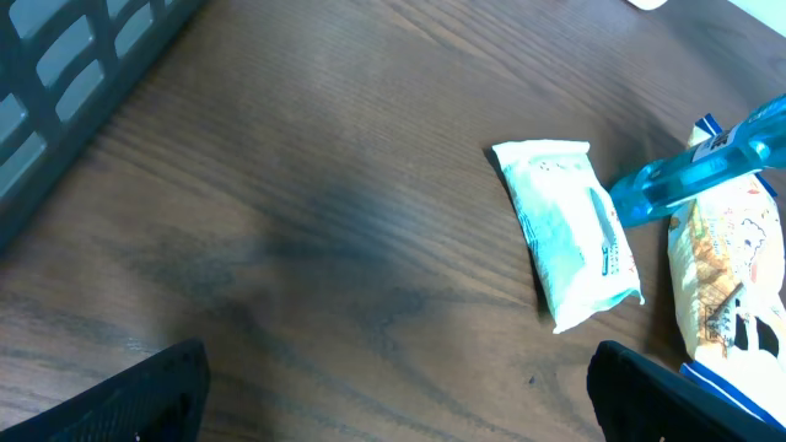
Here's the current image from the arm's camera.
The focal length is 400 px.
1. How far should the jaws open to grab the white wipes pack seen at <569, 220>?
That'd be about 5.7 cm.
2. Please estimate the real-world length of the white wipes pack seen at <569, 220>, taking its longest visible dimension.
About 11.5 cm, I think.
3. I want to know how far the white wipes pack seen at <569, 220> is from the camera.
23.7 cm from the camera.
